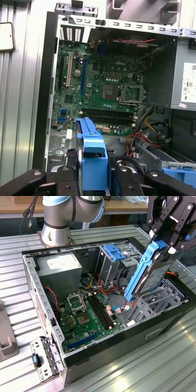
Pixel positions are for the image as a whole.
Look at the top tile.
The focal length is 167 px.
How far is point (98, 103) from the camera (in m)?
0.461
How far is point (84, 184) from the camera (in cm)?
13.2
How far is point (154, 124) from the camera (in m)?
0.475
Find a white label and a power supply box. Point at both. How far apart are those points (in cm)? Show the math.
White label: at (194, 82), depth ≈ 32.6 cm
Power supply box: at (191, 51), depth ≈ 32.4 cm
Difference across the image ≈ 6.2 cm
Depth difference = 32.6 - 32.4 = 0.2 cm
Straight-line distance = √(difference across the image² + depth difference²) = √(6.2² + 0.2²) = 6.2 cm
